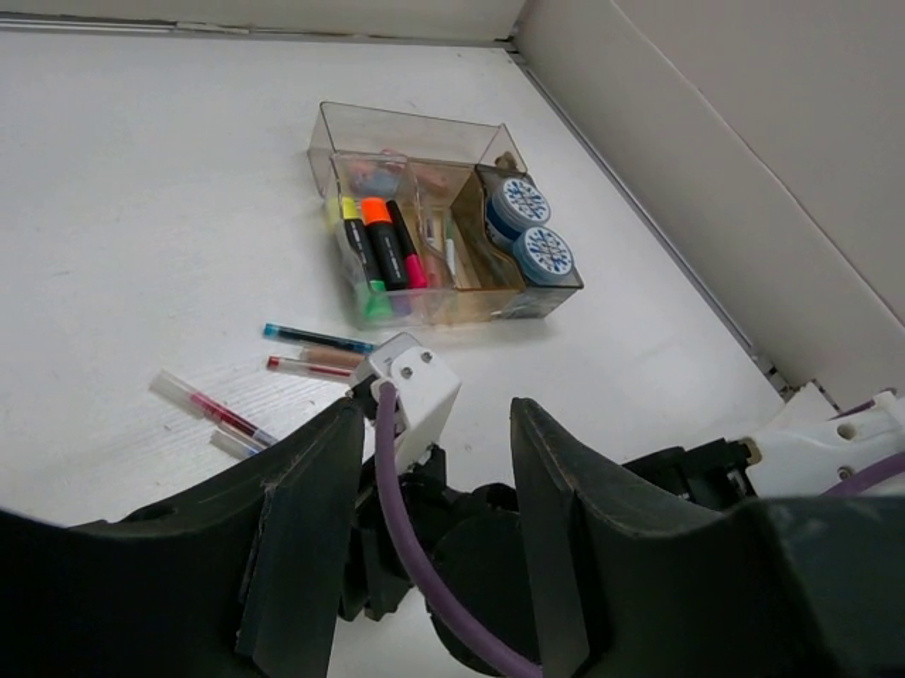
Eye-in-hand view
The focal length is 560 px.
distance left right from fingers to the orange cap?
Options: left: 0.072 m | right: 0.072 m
left: 0.072 m
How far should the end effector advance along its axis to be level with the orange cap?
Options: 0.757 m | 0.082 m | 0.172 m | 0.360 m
0.360 m
